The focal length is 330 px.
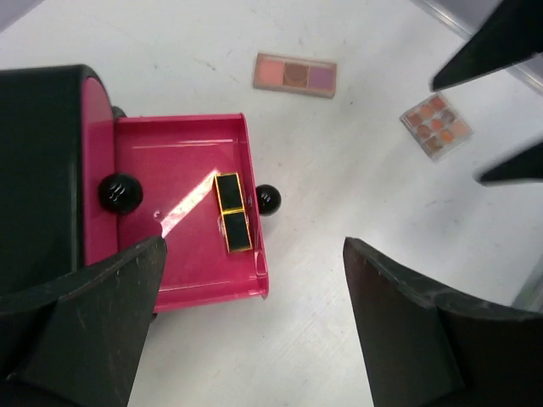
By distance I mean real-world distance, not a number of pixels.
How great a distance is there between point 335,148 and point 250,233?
175mm

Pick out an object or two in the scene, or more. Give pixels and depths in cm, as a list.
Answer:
- pink three-pan palette (294, 75): 42.4 cm
- black-and-gold lipstick tube (233, 213): 30.3 cm

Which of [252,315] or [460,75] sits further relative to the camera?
[252,315]

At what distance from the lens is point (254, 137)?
1.342 ft

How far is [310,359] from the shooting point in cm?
36.1

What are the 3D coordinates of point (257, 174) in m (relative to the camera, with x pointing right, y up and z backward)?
(-0.009, 0.039, -0.400)

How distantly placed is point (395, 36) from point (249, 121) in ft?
0.780

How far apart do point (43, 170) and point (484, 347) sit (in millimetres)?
230

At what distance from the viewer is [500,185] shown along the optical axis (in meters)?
0.413

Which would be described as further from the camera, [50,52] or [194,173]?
[50,52]

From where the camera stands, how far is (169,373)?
35.0 centimetres

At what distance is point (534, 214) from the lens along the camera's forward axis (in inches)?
16.06

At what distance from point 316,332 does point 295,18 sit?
15.87 inches

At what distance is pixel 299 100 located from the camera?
0.424 meters

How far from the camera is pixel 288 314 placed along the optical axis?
1.211ft

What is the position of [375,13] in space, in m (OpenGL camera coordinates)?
(0.152, 0.267, -0.456)

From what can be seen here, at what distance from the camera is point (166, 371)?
35.0cm

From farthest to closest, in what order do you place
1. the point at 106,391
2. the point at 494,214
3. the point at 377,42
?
the point at 377,42 > the point at 494,214 > the point at 106,391
